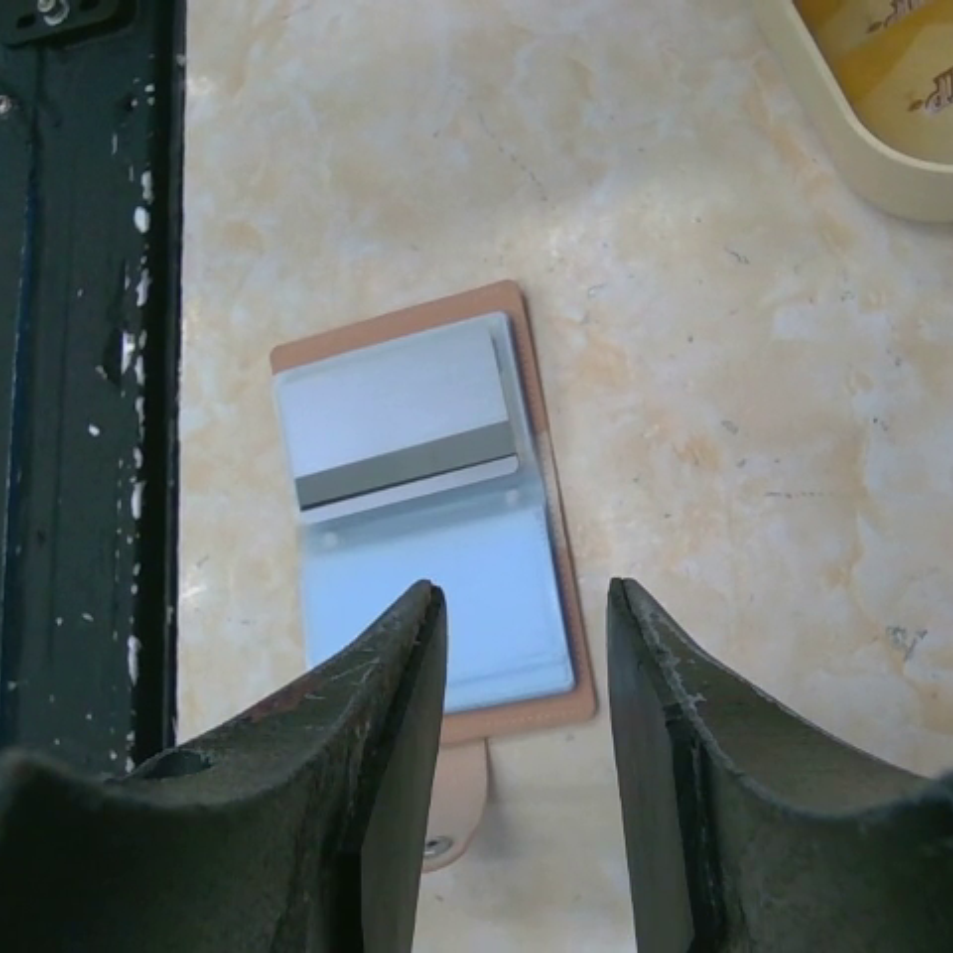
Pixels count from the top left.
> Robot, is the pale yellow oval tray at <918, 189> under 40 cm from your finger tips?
Yes.
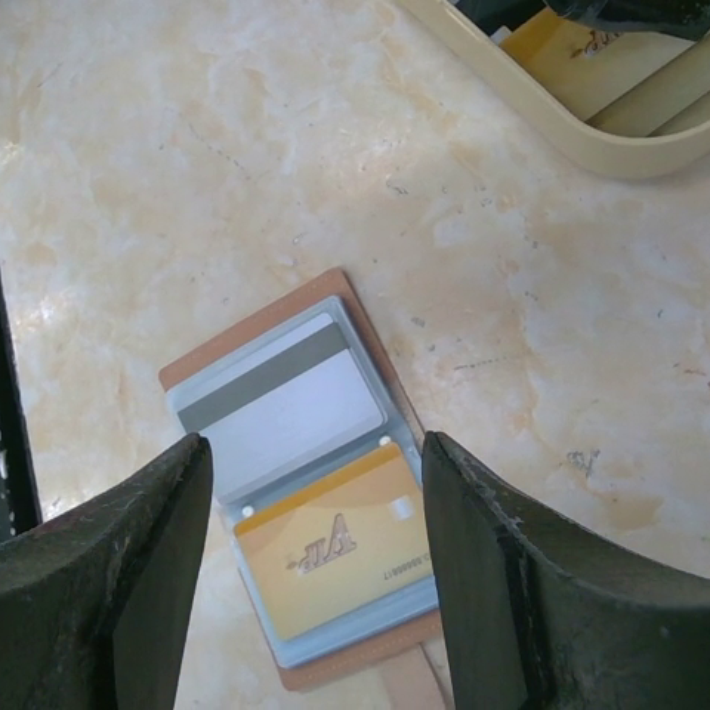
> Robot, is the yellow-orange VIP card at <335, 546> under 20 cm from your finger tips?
Yes.
